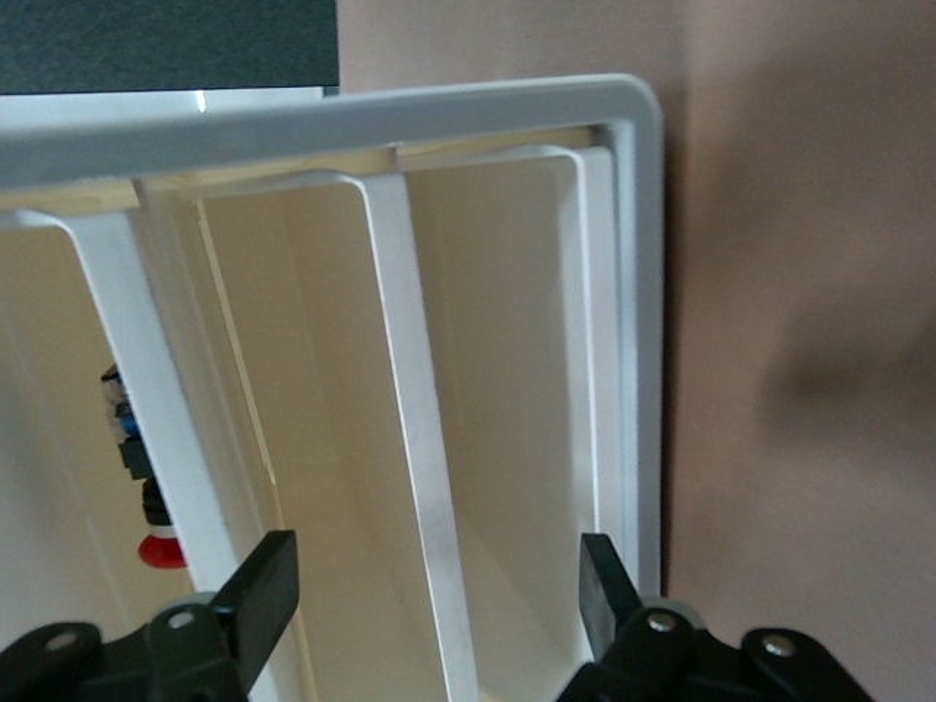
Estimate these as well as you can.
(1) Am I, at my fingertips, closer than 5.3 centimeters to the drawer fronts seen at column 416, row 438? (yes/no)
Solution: Yes.
